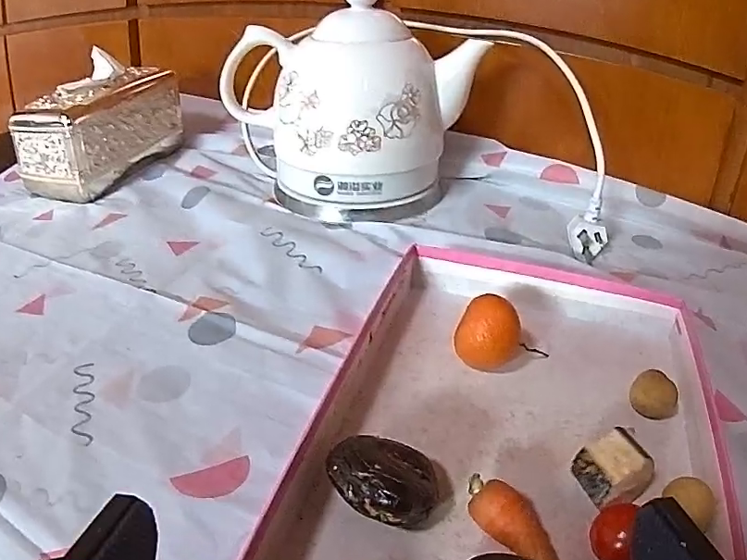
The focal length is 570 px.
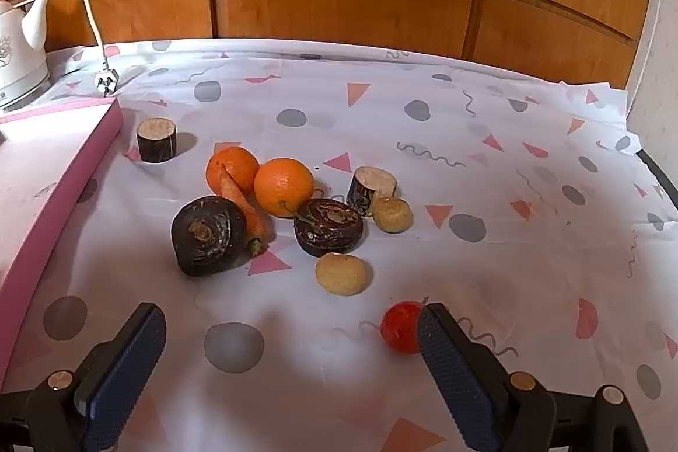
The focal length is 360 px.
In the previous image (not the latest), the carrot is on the right.
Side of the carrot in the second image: left.
